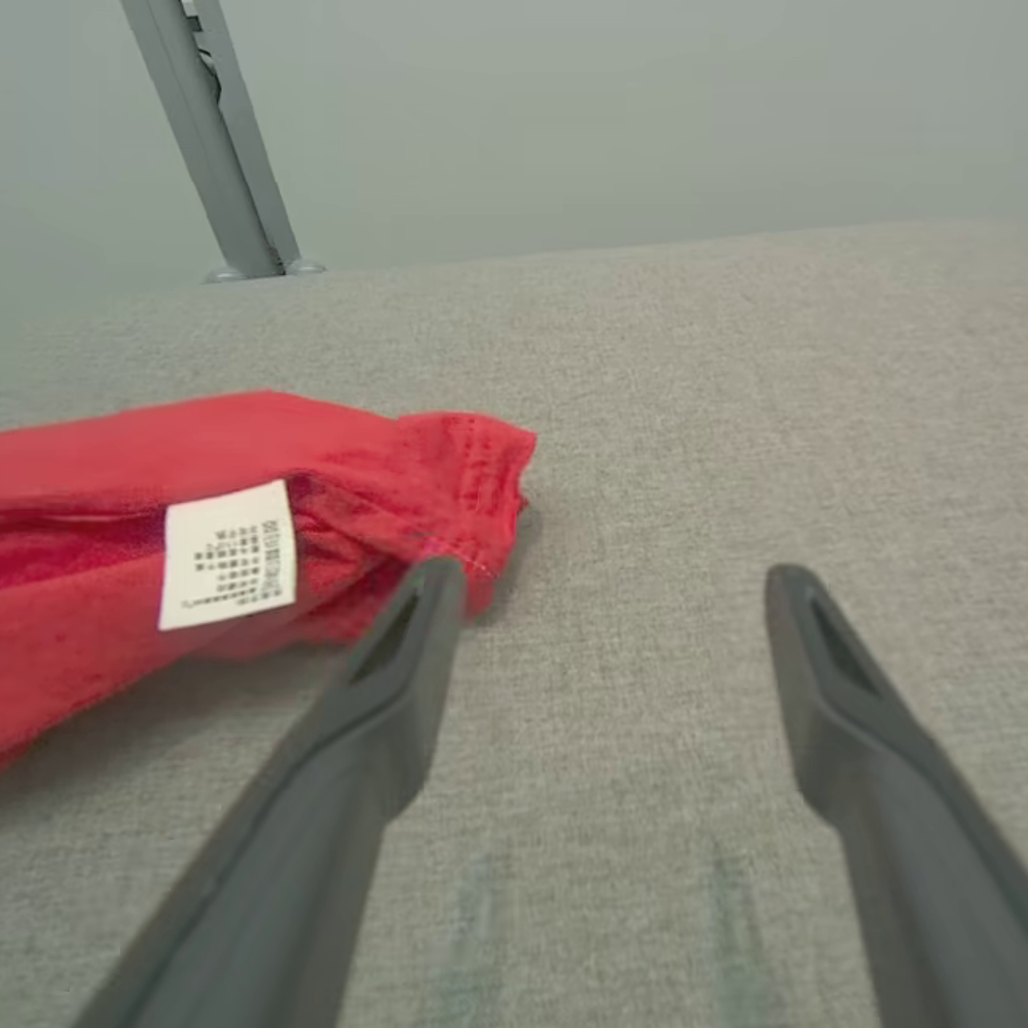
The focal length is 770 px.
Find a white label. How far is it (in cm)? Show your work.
Pixel: (230, 552)
Opposite edges: (163, 568), (295, 541)
Apparent span = sqrt((295 - 163)^2 + (568 - 541)^2) = 135 px
Physical span: about 2.6 cm
Depth = focal length * physical span / apparent span = 770 * 2.6 / 135 = 14.8 cm
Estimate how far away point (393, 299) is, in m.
0.34
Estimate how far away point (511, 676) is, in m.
0.19
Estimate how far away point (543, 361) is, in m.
0.29
